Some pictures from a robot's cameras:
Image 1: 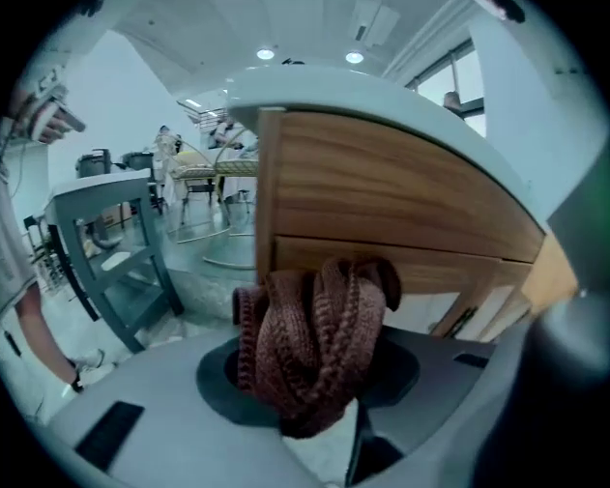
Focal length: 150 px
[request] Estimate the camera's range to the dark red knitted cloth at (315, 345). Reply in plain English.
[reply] 7.4 centimetres or so.
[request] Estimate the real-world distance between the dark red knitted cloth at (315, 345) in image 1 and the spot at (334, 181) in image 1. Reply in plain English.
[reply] Around 10.9 centimetres.
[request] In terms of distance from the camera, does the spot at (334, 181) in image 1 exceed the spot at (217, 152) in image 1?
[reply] no
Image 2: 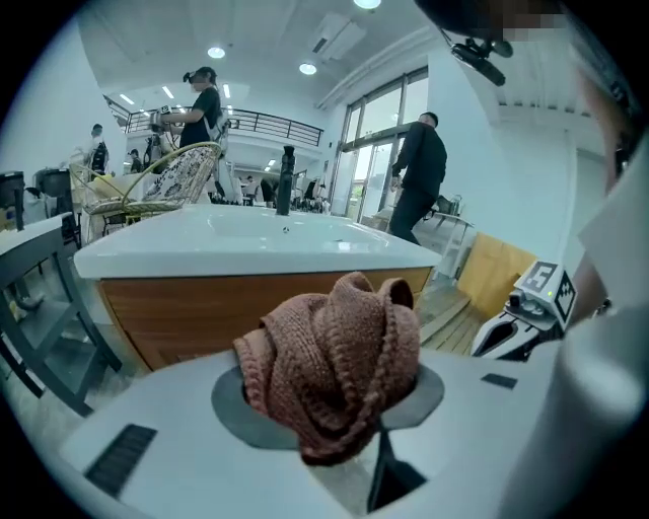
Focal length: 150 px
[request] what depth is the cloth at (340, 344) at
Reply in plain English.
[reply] It's about 6.4 centimetres away.
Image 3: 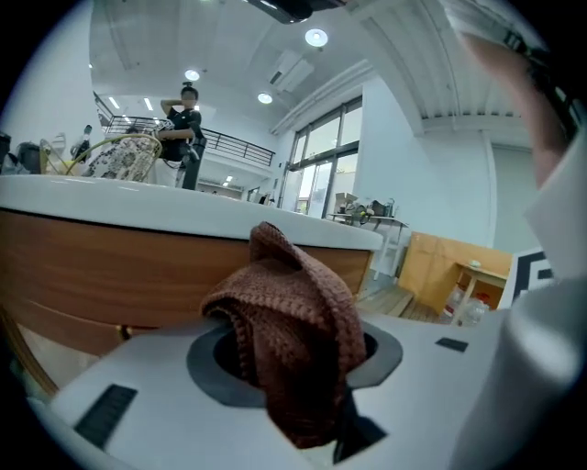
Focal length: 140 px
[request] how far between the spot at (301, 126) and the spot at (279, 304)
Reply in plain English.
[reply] They're about 616.1 centimetres apart.
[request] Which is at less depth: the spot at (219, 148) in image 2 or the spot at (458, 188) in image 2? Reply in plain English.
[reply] Looks like the spot at (219, 148) in image 2.
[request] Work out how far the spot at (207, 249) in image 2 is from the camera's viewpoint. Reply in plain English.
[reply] The depth is 11.3 centimetres.
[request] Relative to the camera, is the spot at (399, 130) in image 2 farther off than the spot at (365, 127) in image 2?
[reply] no
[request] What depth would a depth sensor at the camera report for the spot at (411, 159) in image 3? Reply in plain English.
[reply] 161.2 centimetres.
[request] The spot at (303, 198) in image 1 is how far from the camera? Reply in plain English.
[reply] Close to 10.4 centimetres.
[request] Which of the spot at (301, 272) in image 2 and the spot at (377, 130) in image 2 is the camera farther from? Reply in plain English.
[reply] The farther one is the spot at (377, 130) in image 2.
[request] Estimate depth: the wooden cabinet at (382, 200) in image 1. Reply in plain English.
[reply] It's about 10.5 centimetres away.
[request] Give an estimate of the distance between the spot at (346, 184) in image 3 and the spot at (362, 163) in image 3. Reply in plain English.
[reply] They're about 68.7 centimetres apart.
